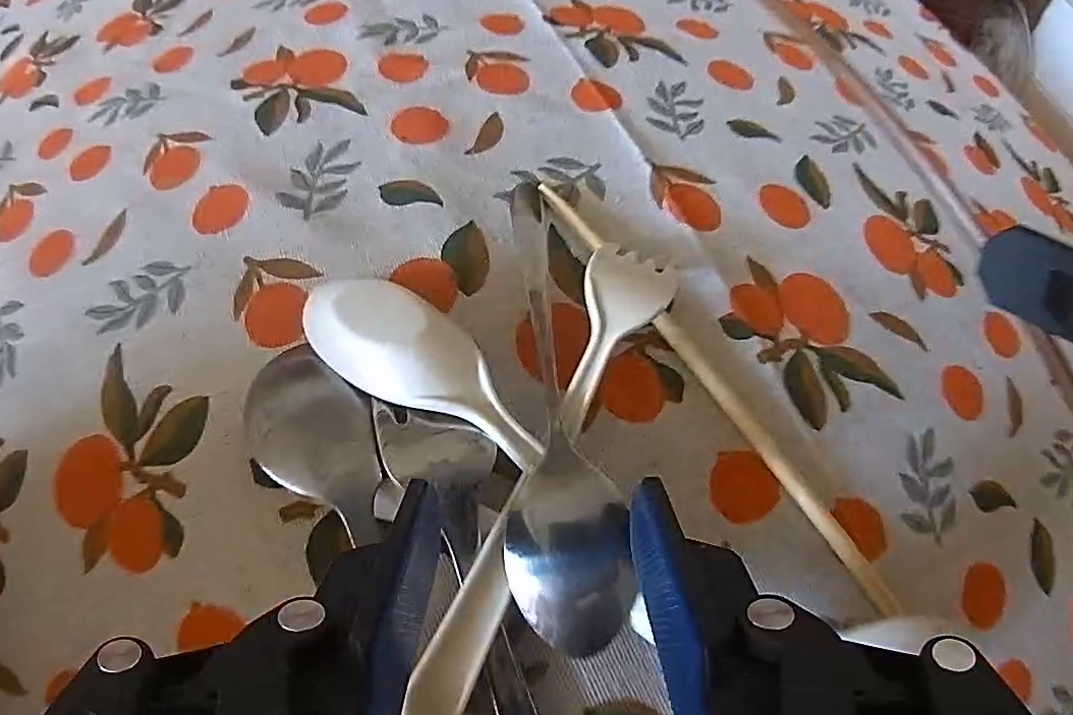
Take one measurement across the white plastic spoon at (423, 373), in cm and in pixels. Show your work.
Real size ≈ 2.4 cm
Endpoints: (404, 407), (452, 322)
Size in the image = sqrt((452 - 404)^2 + (407 - 322)^2) = 98 px
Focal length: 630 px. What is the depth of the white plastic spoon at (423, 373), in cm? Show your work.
Depth = focal length * real size / size in the image = 630 * 2.4 / 98 = 15.4 cm
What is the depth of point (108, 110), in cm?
20.9
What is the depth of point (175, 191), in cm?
18.9
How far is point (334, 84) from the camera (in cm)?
22.1
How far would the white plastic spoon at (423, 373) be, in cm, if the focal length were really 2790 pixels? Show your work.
Depth = focal length * real size / size in the image = 2790 * 2.4 / 98 = 68.3 cm
